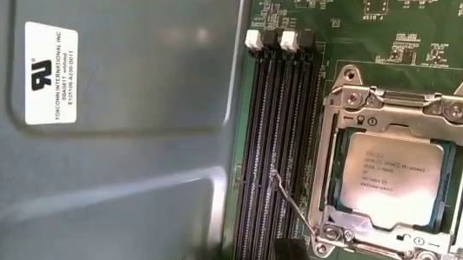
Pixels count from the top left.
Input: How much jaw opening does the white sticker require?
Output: 1.5 cm
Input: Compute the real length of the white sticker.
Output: 3.0 cm
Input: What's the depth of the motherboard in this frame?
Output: 16.5 cm
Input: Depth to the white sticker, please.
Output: 10.4 cm
